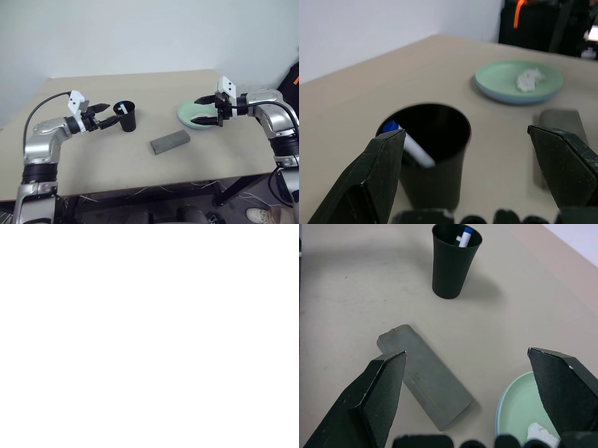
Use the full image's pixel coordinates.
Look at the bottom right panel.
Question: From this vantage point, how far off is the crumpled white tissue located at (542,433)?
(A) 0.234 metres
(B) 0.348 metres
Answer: A

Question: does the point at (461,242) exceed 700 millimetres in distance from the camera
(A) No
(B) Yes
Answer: A

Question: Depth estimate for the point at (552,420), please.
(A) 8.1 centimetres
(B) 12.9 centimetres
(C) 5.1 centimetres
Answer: A

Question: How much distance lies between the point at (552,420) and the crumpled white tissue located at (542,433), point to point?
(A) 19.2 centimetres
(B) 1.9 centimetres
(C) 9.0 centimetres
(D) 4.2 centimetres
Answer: A

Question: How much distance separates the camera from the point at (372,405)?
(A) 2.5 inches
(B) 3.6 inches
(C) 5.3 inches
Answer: A

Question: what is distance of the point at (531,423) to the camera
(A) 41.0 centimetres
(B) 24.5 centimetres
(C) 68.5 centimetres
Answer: B

